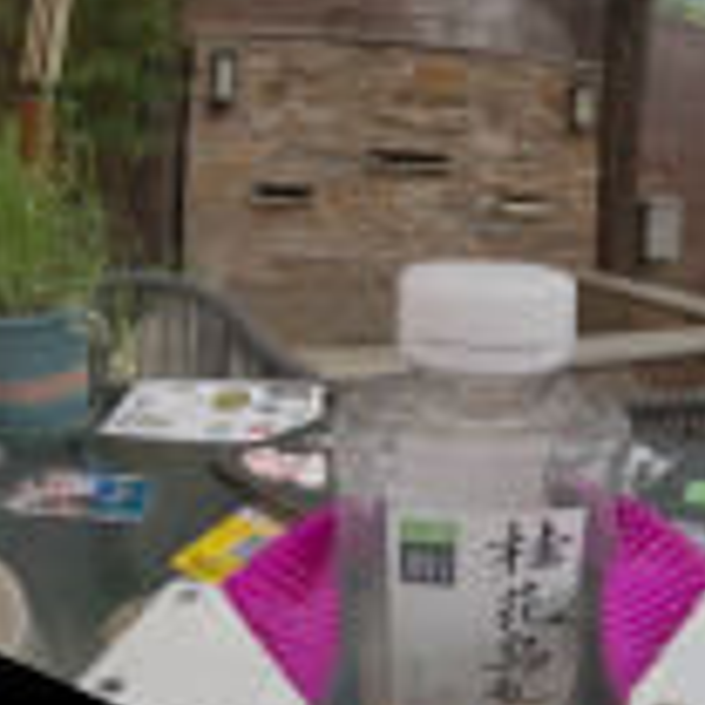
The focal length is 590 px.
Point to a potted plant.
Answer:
(16, 240)

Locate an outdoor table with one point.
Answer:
(118,511)

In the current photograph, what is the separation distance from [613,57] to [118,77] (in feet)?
10.345

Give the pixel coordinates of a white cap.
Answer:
(491, 315)

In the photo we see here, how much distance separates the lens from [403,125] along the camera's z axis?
11.169ft

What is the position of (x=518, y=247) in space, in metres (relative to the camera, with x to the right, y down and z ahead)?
(1.068, -0.674, 3.692)

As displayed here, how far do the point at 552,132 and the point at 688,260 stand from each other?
4.815ft

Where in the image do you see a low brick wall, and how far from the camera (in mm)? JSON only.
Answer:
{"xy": [389, 152], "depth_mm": 3433}

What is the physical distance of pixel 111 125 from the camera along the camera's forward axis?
2764mm

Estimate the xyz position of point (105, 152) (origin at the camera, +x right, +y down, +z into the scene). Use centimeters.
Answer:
(-135.6, -98.0, 281.7)

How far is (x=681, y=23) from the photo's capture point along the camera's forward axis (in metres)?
3.393

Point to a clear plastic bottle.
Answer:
(477, 525)

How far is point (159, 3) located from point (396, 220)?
1.906m

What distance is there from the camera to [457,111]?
3.422m

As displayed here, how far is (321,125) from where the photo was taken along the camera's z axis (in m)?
3.342

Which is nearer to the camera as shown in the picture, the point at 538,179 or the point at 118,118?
the point at 118,118

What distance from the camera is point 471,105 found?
3418mm

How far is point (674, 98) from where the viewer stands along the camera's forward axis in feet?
11.588

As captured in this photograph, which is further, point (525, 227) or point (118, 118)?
point (525, 227)

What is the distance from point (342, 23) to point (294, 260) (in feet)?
4.829

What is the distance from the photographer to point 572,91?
11.396 feet
